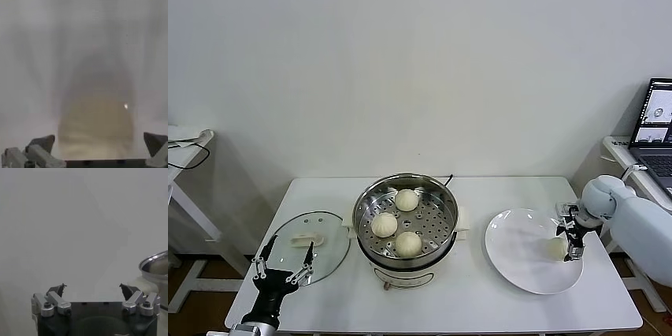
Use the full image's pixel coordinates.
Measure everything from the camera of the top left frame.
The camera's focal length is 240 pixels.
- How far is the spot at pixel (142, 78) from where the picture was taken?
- 26.1 cm
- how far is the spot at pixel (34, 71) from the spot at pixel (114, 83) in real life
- 8.7 cm
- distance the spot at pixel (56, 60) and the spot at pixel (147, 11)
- 11.2 cm
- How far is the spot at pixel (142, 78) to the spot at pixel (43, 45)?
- 11.4 cm
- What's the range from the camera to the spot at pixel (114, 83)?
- 25.9 cm
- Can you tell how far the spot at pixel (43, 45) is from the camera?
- 24.9 cm
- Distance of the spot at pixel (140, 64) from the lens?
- 26.0 cm
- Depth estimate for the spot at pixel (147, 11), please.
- 25.4 cm
